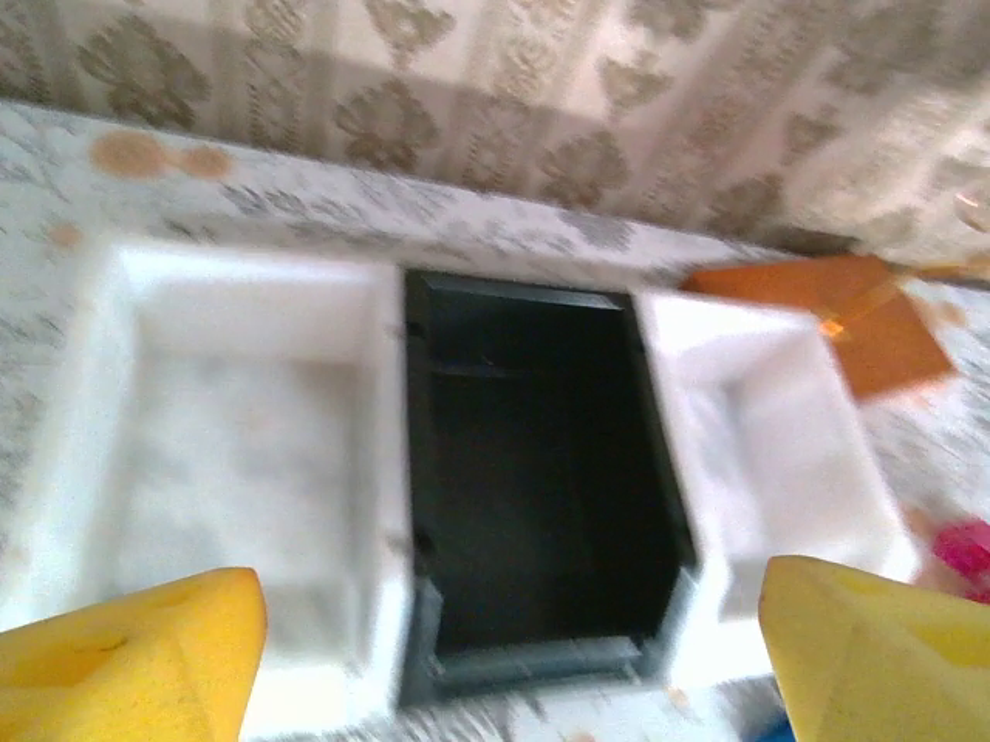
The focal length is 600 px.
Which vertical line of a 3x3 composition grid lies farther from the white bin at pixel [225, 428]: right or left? right
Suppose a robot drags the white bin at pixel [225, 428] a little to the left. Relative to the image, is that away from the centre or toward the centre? away from the centre
